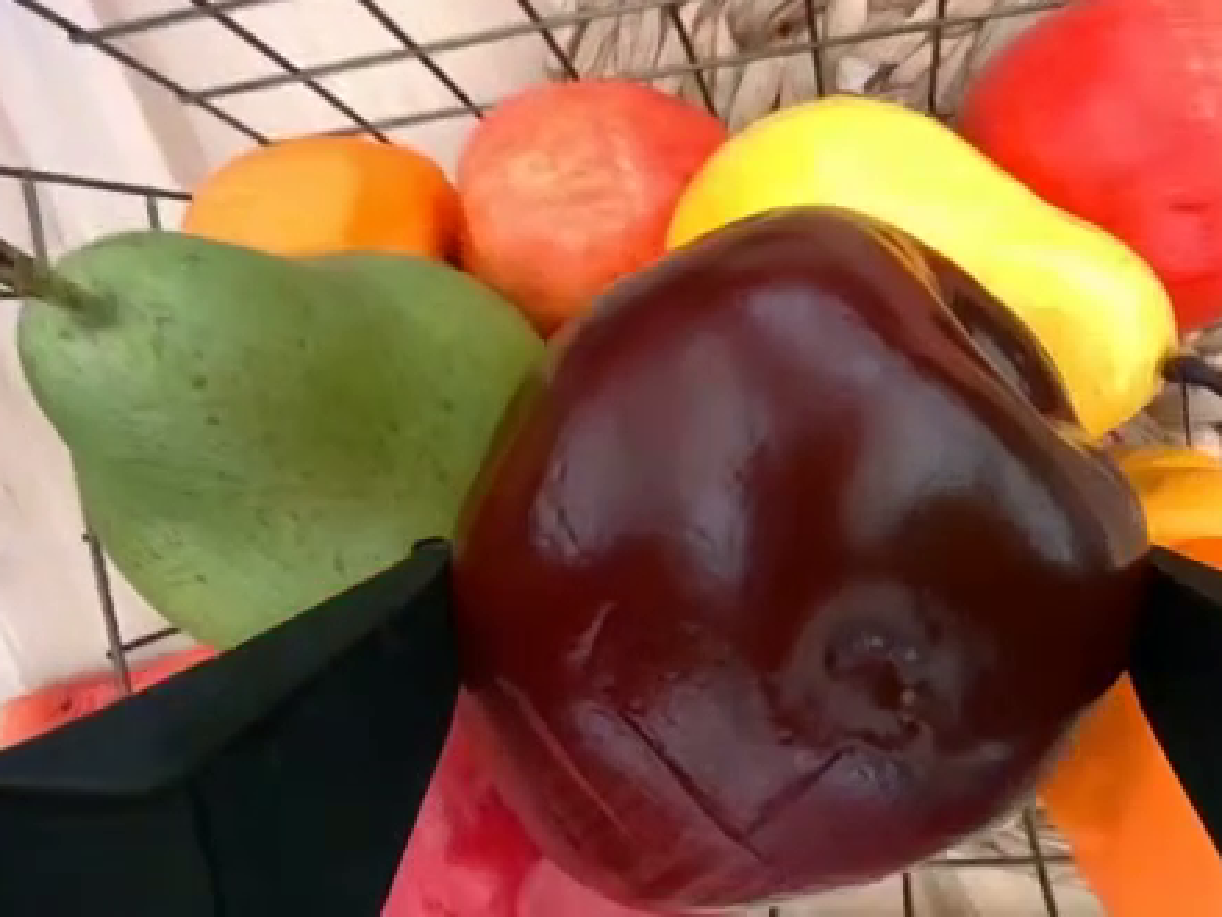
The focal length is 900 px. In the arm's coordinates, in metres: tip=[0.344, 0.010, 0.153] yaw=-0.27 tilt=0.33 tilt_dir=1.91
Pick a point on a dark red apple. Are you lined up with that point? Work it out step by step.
Dark red apple: pixel (806, 557)
Going straight down, the gripper lands at: (809, 572)
Offset right in the picture ~ 0.002 m
Offset up in the picture ~ 0.009 m
Picture right, in the arm's axes = (cos(yaw), sin(yaw)) = (cos(-0.27), sin(-0.27)) = (0.964, -0.267)
Picture up, in the arm's axes = (-sin(yaw), cos(yaw)) = (0.267, 0.964)
Move = offset right * picture right + offset up * picture up = 0.002 * (0.964, -0.267) + 0.009 * (0.267, 0.964) = (0.004, 0.008) m
New position = tip + move = (0.344, 0.010) + (0.004, 0.008) = (0.348, 0.018) m
Distance to move = sqrt(0.004**2 + 0.008**2) = 0.009 m
Lined up (within 0.02 m)? 0.009 < 0.02, so yes
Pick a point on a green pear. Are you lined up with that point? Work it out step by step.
Green pear: pixel (254, 404)
Going straight down, the gripper lands at: (809, 572)
Offset right in the picture ~ -0.071 m
Offset up in the picture ~ 0.020 m
Picture right, in the arm's axes = (cos(yaw), sin(yaw)) = (cos(-0.27), sin(-0.27)) = (0.964, -0.267)
Picture up, in the arm's axes = (-sin(yaw), cos(yaw)) = (0.267, 0.964)
Move = offset right * picture right + offset up * picture up = -0.071 * (0.964, -0.267) + 0.020 * (0.267, 0.964) = (-0.063, 0.038) m
New position = tip + move = (0.344, 0.010) + (-0.063, 0.038) = (0.281, 0.048) m
Distance to move = sqrt((-0.063)**2 + 0.038**2) = 0.074 m
Lined up (within 0.02 m)? 0.074 >= 0.02, so no
